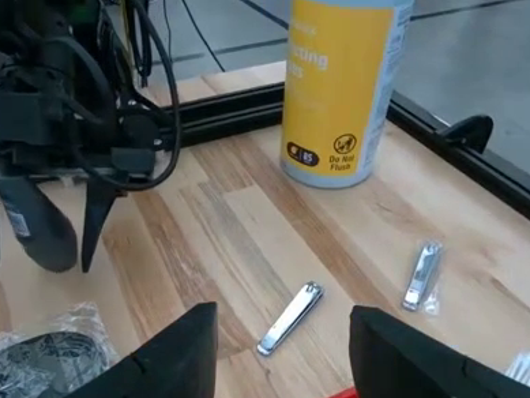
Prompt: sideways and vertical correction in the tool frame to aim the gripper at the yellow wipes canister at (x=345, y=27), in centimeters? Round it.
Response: right: 8 and up: 9

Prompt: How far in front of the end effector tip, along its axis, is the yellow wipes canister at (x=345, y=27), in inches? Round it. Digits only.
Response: 12

